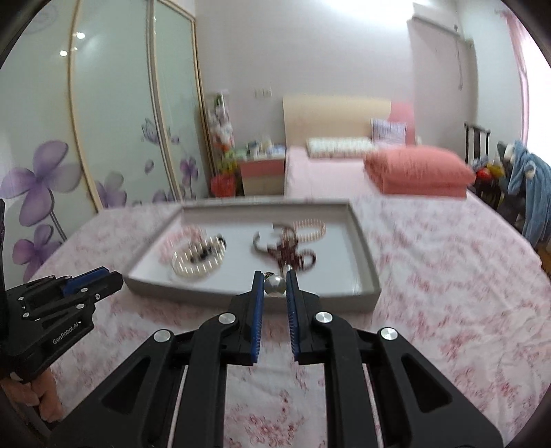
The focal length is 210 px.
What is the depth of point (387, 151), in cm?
117.4
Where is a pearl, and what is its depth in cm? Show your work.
Pixel: (274, 286)
Endpoints: (273, 295), (277, 274)
Size in pixels = sqrt((277 - 273)**2 + (295 - 274)**2) = 21 px
Physical size ~ 1.3 cm
Distance = focal length * physical size / size in pixels = 210 * 1.3 / 21 = 13.0 cm
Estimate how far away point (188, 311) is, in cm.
22.5
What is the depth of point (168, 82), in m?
1.342
